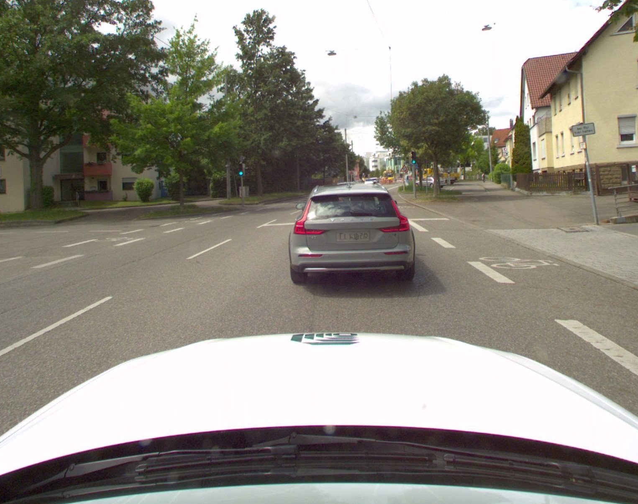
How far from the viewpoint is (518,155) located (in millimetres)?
38340

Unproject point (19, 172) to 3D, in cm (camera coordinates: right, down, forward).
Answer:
(-2459, -645, 3269)

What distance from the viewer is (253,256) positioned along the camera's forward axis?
8.89 meters

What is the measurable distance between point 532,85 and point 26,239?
4218 cm

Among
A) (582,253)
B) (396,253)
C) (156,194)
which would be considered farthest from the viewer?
(156,194)

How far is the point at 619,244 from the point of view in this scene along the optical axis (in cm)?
884

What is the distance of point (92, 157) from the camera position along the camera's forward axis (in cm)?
3955

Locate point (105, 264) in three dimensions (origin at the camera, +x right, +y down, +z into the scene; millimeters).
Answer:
(-4697, 230, 9096)

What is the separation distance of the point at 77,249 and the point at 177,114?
11.9 m

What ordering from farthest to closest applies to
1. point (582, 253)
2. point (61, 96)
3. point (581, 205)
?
1. point (61, 96)
2. point (581, 205)
3. point (582, 253)

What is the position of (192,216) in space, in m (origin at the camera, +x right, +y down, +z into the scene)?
(-7.27, -2.07, 23.27)

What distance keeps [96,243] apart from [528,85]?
44.8 meters

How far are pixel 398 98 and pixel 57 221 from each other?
68.0 ft

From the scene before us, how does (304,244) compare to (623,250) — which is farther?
(623,250)

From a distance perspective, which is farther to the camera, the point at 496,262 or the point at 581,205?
the point at 581,205

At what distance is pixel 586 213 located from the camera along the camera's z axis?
1393cm

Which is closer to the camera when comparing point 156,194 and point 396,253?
point 396,253

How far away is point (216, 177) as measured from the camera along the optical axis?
140 ft

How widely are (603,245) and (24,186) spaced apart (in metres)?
39.4

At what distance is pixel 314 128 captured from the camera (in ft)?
157

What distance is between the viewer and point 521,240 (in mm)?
9691

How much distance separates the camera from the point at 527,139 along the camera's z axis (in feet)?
124

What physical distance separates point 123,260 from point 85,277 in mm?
1742
